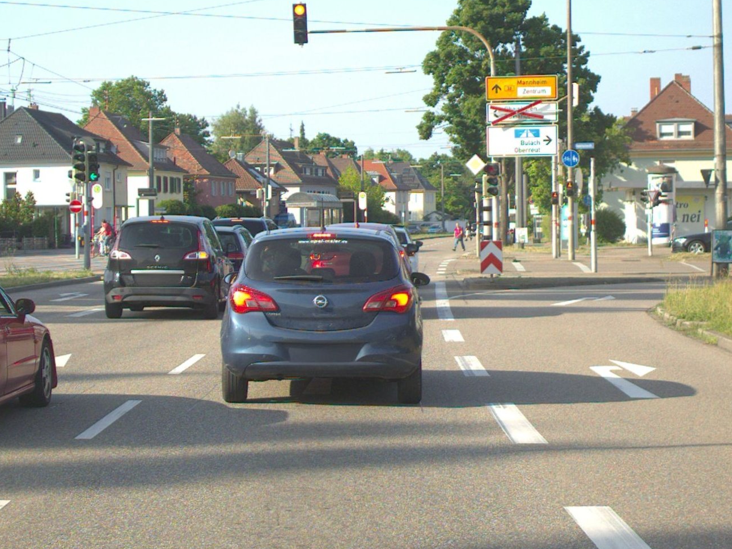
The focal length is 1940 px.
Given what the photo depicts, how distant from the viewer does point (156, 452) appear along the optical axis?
42.6 ft

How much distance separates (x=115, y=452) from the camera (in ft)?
42.4

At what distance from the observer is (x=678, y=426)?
1494 cm

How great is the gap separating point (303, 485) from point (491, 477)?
4.06 feet

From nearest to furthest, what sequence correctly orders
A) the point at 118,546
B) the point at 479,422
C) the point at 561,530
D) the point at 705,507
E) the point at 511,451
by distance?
the point at 118,546 < the point at 561,530 < the point at 705,507 < the point at 511,451 < the point at 479,422

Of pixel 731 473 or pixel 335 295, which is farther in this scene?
pixel 335 295

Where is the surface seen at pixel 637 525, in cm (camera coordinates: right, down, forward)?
(139, 128, 999)

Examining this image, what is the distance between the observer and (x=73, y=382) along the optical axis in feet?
60.4

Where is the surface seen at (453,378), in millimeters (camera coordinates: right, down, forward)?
(881, 1031, 19459)

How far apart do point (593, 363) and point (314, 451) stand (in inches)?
357

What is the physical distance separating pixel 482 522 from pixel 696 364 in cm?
1224

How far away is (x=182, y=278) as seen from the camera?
3015cm

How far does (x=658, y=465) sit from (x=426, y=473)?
1.55 metres

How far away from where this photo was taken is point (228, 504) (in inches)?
417

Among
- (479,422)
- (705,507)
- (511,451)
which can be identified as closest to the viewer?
(705,507)

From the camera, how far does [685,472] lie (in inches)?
477

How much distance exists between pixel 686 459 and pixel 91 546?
502 cm

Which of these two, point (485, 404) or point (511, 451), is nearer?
point (511, 451)

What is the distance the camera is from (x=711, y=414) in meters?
16.0

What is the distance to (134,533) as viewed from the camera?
31.6 feet

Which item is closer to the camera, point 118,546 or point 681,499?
point 118,546

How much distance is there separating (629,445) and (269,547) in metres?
5.05

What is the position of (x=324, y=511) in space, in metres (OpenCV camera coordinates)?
(-0.22, 1.25, 10.34)
